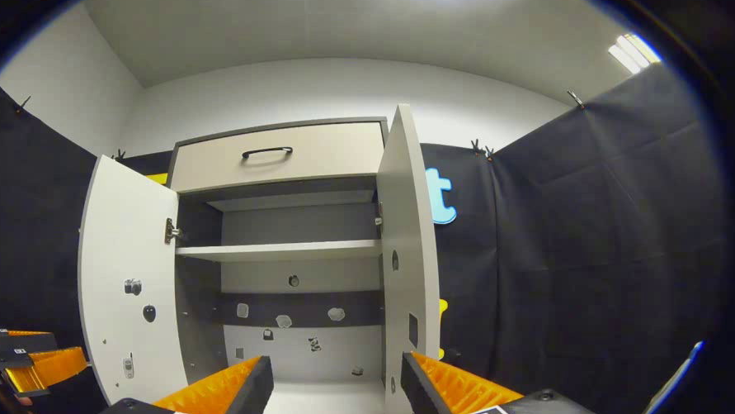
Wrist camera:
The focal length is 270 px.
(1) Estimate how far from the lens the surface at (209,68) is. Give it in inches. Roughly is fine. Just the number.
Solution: 60
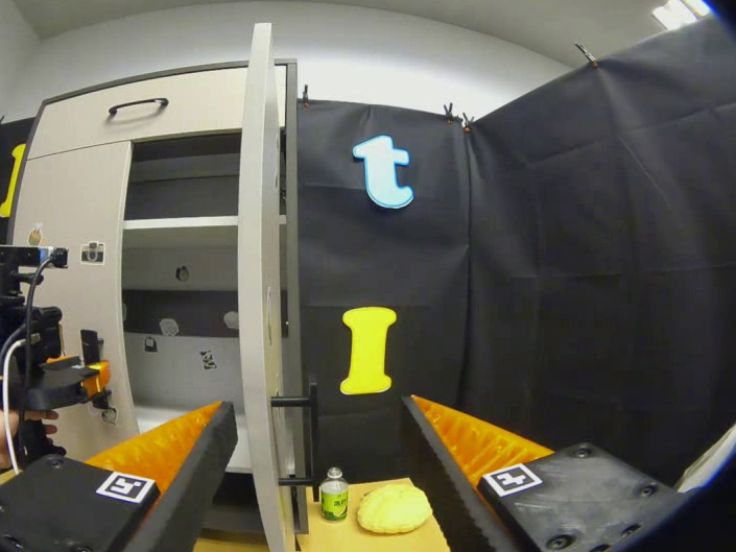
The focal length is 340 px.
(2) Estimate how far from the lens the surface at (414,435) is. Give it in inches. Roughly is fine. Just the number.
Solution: 5
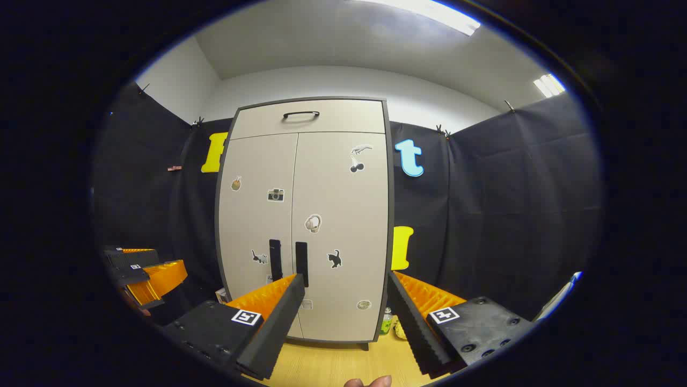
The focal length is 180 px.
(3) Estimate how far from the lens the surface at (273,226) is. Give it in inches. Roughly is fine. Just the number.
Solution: 18
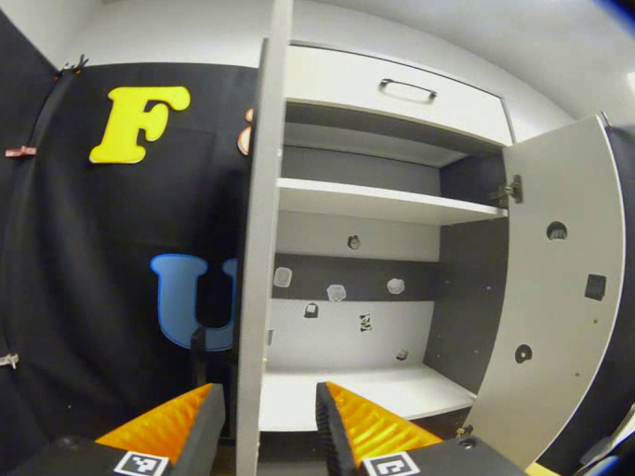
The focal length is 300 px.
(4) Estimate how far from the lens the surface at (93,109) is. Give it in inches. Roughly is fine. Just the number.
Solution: 26
